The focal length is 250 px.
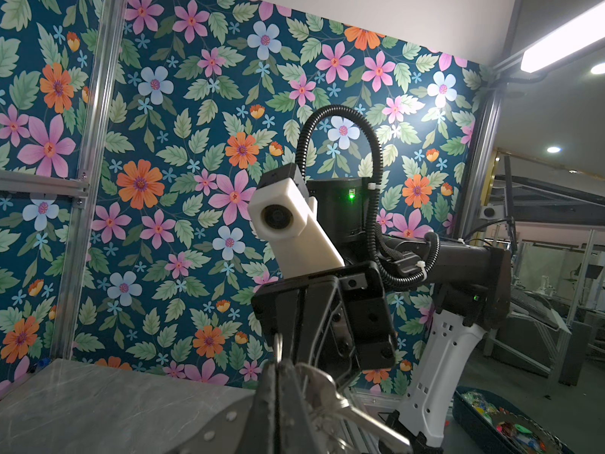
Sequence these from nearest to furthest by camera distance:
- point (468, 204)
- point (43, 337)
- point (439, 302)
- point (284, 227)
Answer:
point (284, 227), point (439, 302), point (43, 337), point (468, 204)

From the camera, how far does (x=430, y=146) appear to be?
0.763 m

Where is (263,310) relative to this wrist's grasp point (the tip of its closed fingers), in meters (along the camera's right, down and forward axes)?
(-0.023, 0.012, 0.112)

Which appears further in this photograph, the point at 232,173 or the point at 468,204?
the point at 468,204

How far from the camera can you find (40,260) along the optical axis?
0.508 metres

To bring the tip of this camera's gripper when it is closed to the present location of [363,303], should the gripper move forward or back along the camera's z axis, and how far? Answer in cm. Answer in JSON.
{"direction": "forward", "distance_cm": 10.1}

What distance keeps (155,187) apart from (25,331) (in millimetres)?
406

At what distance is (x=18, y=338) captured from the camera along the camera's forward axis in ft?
1.583

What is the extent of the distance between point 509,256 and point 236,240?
0.565 metres

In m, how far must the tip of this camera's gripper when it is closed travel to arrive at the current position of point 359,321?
0.116

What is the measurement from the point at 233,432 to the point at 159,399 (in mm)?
634

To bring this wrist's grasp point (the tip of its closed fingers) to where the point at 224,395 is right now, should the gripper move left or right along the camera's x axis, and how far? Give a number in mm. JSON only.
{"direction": "left", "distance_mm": 183}

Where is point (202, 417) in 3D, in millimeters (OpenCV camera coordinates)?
(-215, 382, 522)

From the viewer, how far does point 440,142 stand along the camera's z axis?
2.518ft

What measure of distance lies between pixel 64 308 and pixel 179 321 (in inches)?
10.96

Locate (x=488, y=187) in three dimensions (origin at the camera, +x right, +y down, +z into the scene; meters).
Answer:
(0.528, -0.104, 0.781)

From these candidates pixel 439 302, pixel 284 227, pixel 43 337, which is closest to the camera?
pixel 284 227

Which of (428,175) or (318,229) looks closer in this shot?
(318,229)

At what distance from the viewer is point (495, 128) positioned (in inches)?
30.08

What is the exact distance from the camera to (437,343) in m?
0.450

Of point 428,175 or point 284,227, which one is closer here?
point 284,227

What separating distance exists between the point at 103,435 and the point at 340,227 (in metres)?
0.556

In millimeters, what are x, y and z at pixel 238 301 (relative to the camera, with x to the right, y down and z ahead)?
(-183, 196, 698)

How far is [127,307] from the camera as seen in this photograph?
641 mm

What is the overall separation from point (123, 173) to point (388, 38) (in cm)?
78.8

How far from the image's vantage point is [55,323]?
57.8 centimetres

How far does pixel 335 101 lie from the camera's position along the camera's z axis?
707 mm
